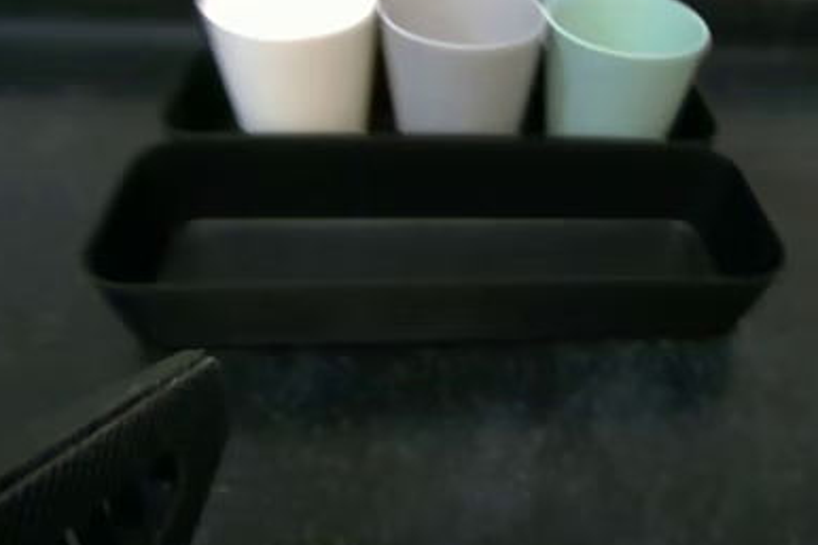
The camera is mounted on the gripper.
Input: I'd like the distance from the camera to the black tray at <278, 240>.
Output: Approx. 31.1 cm
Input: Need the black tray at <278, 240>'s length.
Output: Approx. 26.5 cm
